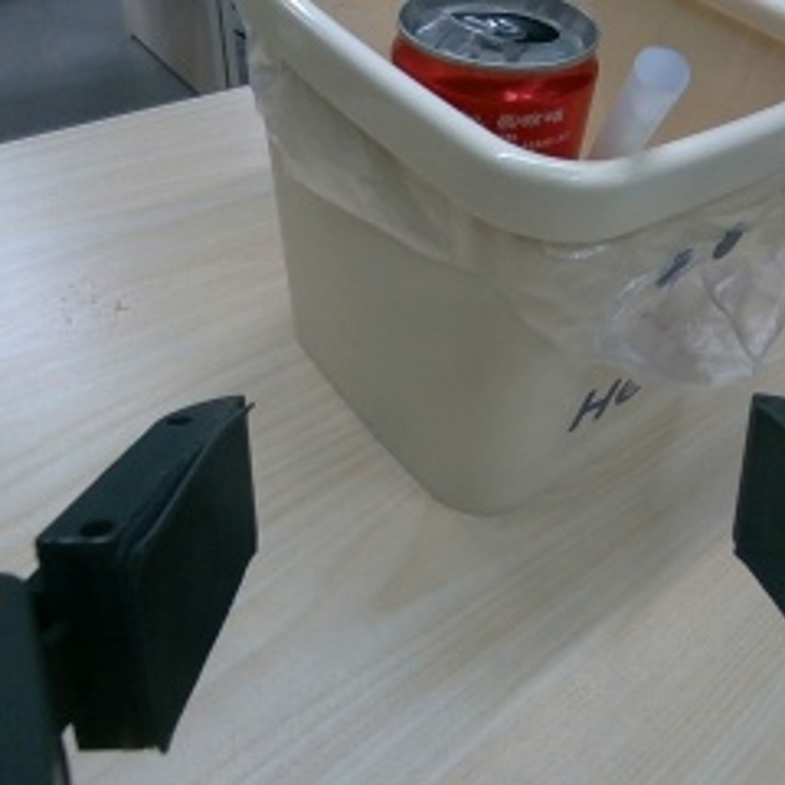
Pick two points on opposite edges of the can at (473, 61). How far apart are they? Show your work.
Real size ~ 5.4 cm
Edges: (393, 45), (595, 86)
Size in pixels = sqrt((595 - 393)**2 + (86 - 45)**2) = 206 px
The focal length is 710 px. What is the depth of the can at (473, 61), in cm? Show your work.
Distance = focal length * real size / size in pixels = 710 * 5.4 / 206 = 18.6 cm
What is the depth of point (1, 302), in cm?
31.4
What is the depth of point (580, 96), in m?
0.186
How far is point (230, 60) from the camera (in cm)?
159.4
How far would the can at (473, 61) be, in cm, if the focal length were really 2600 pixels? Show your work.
Distance = focal length * real size / size in pixels = 2600 * 5.4 / 206 = 68.2 cm
